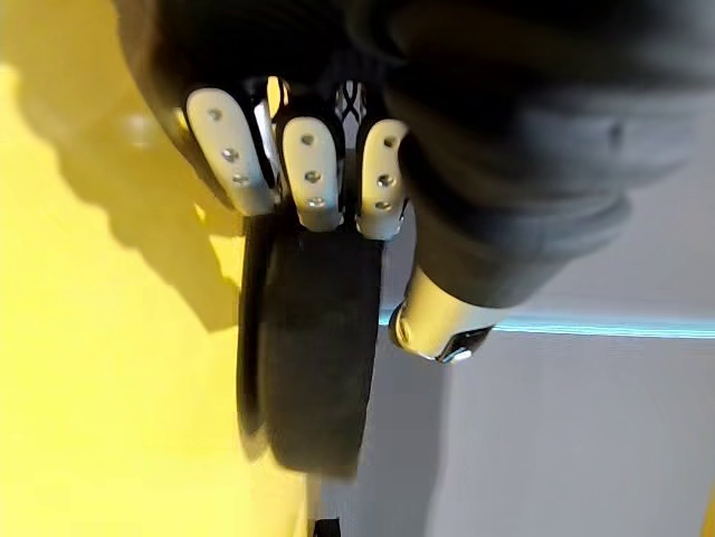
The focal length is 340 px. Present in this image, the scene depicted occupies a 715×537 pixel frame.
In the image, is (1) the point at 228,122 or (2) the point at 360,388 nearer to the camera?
(1) the point at 228,122

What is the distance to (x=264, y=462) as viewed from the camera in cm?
14.8

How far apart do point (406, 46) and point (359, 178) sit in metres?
0.06

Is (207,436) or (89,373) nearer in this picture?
(89,373)

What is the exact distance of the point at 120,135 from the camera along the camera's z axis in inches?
2.58

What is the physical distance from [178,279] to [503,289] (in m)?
0.08

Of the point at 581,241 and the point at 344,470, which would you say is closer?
the point at 581,241

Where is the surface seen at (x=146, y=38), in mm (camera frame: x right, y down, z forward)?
(-41, -44, 62)

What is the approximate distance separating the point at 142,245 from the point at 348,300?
61 mm

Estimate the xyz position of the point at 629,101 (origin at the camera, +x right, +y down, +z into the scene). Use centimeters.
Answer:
(3.4, -2.3, 4.3)

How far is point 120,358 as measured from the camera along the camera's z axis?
2.67 inches

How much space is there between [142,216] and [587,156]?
0.08 meters

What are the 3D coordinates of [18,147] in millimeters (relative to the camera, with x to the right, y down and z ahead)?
(-71, -27, 68)

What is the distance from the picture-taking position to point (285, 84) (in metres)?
0.09

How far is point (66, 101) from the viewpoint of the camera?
57 millimetres

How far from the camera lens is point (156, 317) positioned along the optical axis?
0.08m

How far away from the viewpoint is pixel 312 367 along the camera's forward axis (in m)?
0.11

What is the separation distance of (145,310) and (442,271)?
0.227ft

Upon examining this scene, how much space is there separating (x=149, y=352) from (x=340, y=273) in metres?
0.06

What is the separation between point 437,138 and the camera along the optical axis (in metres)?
0.06

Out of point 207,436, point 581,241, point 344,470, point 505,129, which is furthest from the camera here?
point 344,470

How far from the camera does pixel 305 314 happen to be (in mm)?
110

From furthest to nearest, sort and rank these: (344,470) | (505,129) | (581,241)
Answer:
(344,470)
(581,241)
(505,129)
